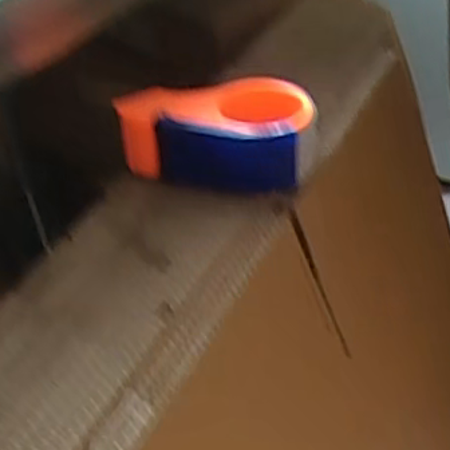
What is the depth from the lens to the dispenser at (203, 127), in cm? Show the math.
Edge pixels: (121, 134), (314, 134)
Real size across the line of sight ≈ 15.5 cm
Size in the image = 314 − 121 = 193 px
Focal length ≈ 750 px
Depth = focal length × real size ÷ size in the image = 750 × 15.5 ÷ 193 = 60.2 cm
